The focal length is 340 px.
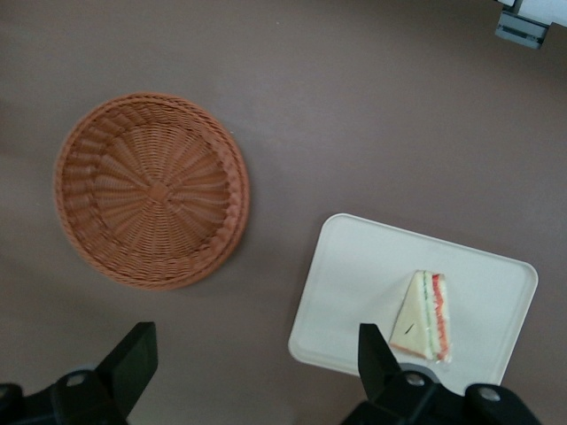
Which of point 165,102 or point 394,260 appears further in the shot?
point 394,260

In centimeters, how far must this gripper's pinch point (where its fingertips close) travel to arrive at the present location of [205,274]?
37.8

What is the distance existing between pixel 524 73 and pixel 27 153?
81.1 cm

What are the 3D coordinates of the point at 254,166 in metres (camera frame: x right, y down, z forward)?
(-0.051, -0.082, 0.558)

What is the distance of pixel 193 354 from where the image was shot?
596mm

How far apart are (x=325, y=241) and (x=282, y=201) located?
9.7 cm

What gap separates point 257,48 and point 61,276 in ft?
1.638

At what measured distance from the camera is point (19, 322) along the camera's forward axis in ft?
1.933

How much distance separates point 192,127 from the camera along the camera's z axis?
52.8cm

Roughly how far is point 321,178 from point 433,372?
39.1cm

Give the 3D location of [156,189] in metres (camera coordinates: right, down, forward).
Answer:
(-0.207, -0.043, 0.547)

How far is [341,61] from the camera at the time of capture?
0.540 m

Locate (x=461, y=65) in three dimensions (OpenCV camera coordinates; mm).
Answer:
(278, -240, 541)

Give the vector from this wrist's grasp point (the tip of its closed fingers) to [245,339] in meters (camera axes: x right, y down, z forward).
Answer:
(-0.057, 0.159, 0.429)

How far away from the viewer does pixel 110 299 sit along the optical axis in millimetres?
585

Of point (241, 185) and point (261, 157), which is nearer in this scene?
point (241, 185)

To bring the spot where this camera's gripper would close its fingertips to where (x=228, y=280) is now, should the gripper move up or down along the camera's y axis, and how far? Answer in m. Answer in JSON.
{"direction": "down", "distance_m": 0.054}

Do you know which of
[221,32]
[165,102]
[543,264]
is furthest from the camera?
[543,264]

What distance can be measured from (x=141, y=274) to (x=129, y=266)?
2.3cm

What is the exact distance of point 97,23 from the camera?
0.533 meters

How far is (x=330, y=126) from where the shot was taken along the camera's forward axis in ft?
1.810

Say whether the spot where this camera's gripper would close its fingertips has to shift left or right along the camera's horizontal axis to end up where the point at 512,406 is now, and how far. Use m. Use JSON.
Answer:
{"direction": "right", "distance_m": 0.072}

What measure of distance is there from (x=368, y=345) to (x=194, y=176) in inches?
18.35

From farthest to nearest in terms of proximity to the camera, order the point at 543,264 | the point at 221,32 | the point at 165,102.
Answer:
the point at 543,264 → the point at 221,32 → the point at 165,102

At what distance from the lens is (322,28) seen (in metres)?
0.535

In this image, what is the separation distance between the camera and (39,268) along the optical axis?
578 millimetres
